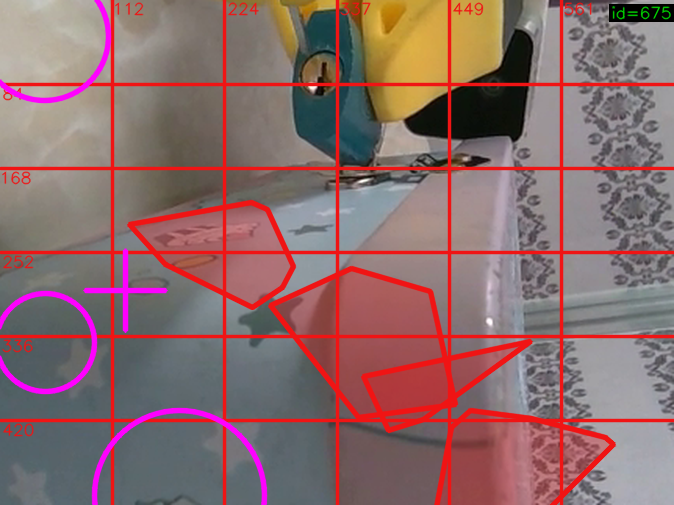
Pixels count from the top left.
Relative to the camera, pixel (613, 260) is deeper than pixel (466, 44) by 0.642 meters.
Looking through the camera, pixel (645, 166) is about 0.716 meters away.
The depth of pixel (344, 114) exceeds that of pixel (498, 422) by 0.058 meters.
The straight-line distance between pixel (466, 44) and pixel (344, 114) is 0.032 meters.
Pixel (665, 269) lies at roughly 0.758 meters from the camera.
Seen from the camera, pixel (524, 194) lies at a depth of 0.757 meters.
